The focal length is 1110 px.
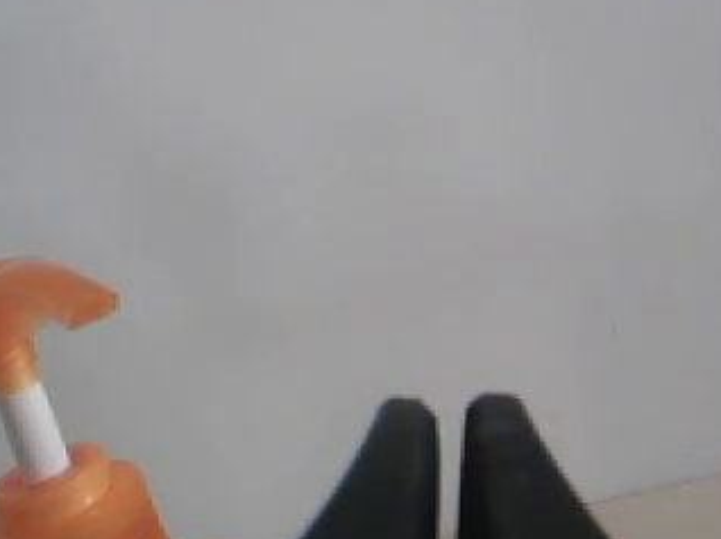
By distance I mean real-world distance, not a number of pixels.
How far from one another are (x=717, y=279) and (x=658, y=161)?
7.3cm

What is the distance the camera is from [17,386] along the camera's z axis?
9.18 inches

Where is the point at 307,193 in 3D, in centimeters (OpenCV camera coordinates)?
(-2.9, -4.1, 60.3)

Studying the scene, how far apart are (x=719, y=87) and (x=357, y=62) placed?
0.186m

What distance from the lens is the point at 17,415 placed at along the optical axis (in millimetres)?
234

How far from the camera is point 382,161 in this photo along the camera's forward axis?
591 mm

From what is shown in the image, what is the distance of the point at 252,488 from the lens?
67.3cm

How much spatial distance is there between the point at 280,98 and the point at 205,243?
0.093 meters

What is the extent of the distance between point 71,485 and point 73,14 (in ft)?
1.319

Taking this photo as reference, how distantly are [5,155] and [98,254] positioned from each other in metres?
0.072

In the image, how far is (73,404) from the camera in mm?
669

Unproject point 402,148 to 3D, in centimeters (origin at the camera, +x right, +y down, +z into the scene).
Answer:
(2.2, -6.4, 58.6)

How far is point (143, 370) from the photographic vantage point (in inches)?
25.80

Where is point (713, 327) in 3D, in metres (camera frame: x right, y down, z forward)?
(0.190, 0.032, 0.596)

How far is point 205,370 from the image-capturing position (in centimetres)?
65.0

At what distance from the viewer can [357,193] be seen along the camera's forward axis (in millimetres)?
599

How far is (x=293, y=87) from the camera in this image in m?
0.583

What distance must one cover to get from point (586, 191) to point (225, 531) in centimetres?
29.6
